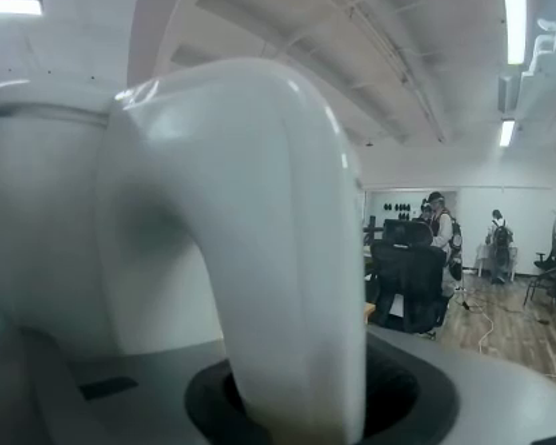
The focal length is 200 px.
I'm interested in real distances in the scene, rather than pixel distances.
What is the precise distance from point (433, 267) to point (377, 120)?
4.188 metres

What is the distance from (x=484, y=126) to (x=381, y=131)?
2.676 metres

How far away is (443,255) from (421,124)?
4645mm

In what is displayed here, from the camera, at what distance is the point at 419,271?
1.055 m

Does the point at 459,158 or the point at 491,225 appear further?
the point at 459,158

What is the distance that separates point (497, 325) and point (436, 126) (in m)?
4.034

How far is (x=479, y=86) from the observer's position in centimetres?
180.7

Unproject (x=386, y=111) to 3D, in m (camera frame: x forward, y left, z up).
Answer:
(3.743, -2.332, 2.556)

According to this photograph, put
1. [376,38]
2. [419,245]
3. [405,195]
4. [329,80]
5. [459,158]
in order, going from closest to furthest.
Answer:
[419,245], [376,38], [329,80], [459,158], [405,195]

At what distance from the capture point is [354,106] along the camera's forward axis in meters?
3.856

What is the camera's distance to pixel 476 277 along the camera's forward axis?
9.649 feet

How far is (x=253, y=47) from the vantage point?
260.1 cm

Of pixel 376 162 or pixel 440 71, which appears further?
pixel 376 162

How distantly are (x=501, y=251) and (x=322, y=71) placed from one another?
519.4 centimetres

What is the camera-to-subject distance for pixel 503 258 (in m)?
2.590

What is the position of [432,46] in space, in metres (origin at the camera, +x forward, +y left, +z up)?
(1.587, -1.819, 2.348)

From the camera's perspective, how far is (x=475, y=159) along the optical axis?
10.841ft

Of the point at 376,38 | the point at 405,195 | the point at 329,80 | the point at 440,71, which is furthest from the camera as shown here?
the point at 405,195

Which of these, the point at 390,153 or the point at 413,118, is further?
the point at 390,153

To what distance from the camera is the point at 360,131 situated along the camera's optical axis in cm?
511.0

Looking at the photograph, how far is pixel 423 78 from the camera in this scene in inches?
84.87

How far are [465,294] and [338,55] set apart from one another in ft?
14.337

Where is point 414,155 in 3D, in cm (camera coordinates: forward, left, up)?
(457.3, -370.8, 191.4)
